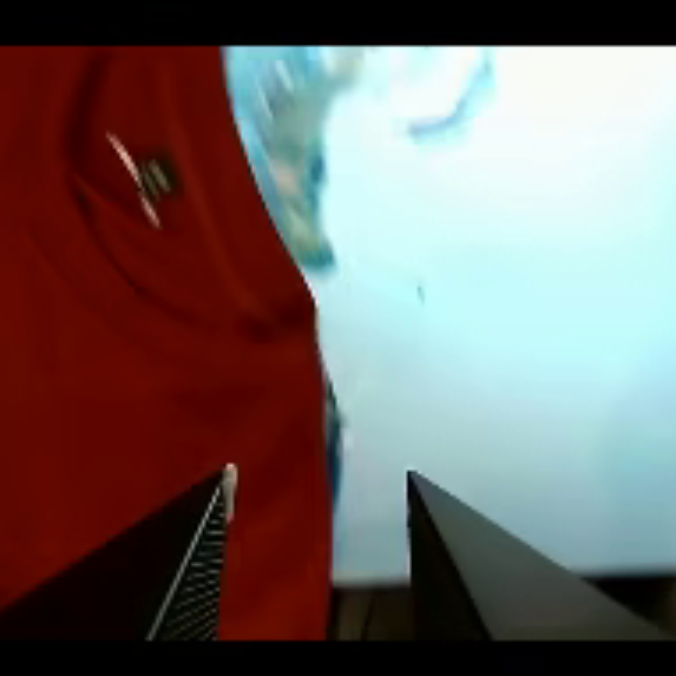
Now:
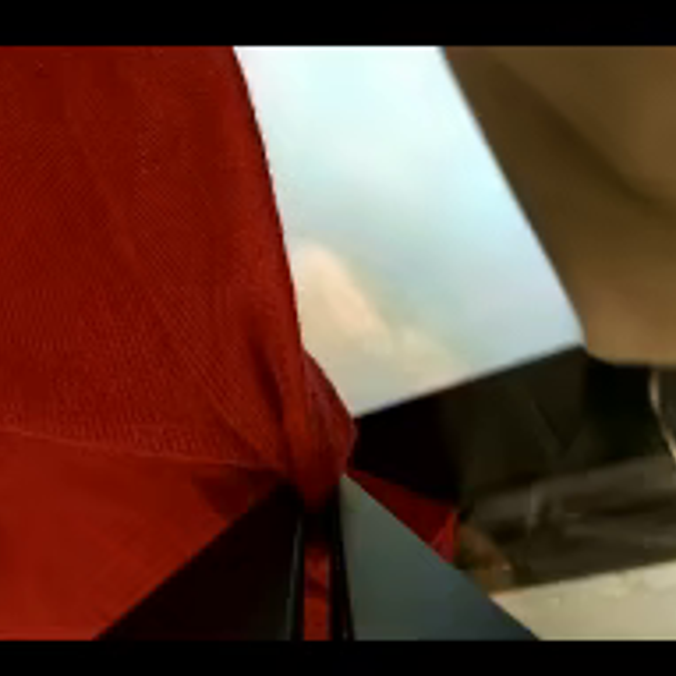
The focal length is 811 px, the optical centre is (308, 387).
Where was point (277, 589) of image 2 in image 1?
on the gripper
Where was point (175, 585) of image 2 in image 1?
on the gripper
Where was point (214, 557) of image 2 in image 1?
on the gripper
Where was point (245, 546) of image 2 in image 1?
on the gripper
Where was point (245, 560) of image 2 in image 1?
on the gripper
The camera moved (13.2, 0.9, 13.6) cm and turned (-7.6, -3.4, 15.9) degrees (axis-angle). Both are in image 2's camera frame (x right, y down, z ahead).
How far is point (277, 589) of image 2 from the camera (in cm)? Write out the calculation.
Match in image 1: it moves with the camera, so can't triangulate
Depth: about 13.6 cm
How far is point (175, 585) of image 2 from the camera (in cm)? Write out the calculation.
Match in image 1: it moves with the camera, so can't triangulate
Depth: about 13.3 cm
